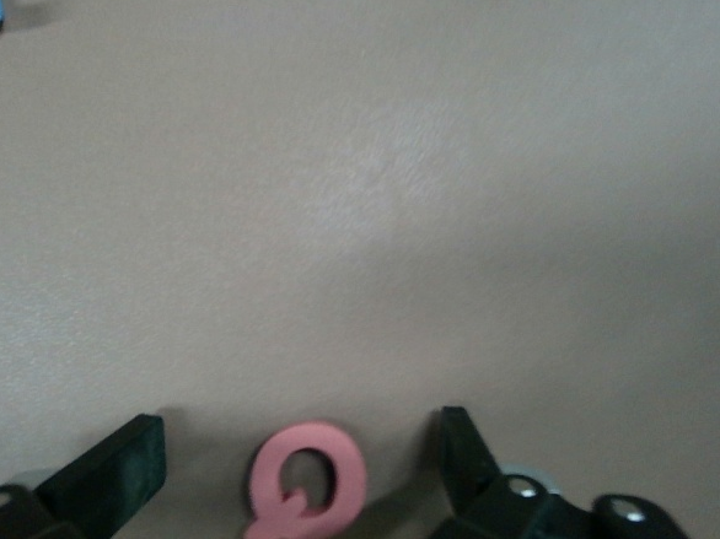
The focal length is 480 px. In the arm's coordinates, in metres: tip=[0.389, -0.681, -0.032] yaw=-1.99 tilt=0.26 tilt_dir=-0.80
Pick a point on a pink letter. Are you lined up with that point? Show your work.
Pink letter: at (306, 480)
Where the gripper would land: (300, 429)
Offset right in the picture ~ 0.001 m
Offset up in the picture ~ -0.009 m
Picture right, in the arm's axes = (cos(yaw), sin(yaw)) = (cos(-1.99), sin(-1.99)) = (-0.407, -0.913)
Picture up, in the arm's axes = (-sin(yaw), cos(yaw)) = (0.913, -0.407)
Move = offset right * picture right + offset up * picture up = 0.001 * (-0.407, -0.913) + (-0.009) * (0.913, -0.407) = (-0.009, 0.003) m
Goal = tip + move = (0.389, -0.681) + (-0.009, 0.003) = (0.380, -0.678) m
Distance to move = sqrt((-0.009)**2 + 0.003**2) = 0.009 m
Lined up (within 0.02 m)? 0.009 < 0.02, so yes
